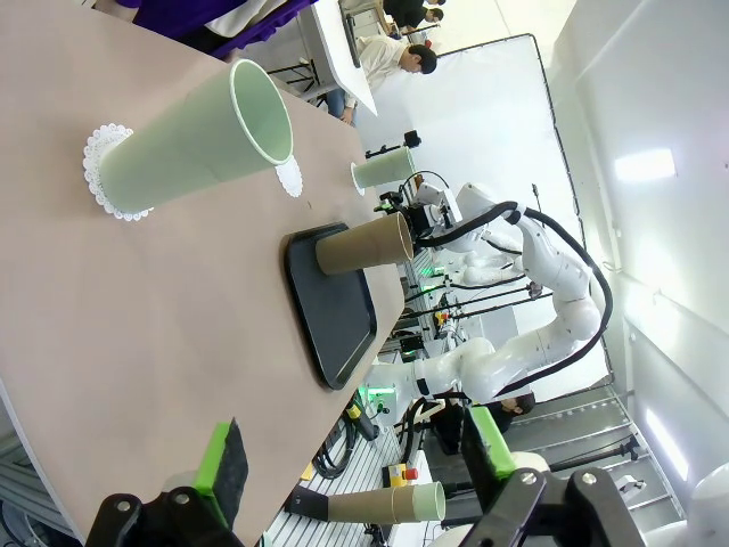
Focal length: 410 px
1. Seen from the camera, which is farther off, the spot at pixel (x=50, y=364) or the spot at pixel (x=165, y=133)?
The spot at pixel (x=165, y=133).
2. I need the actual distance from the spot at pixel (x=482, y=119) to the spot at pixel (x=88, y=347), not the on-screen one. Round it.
372 centimeters.
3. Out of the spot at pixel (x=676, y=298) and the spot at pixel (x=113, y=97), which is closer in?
The spot at pixel (x=113, y=97).
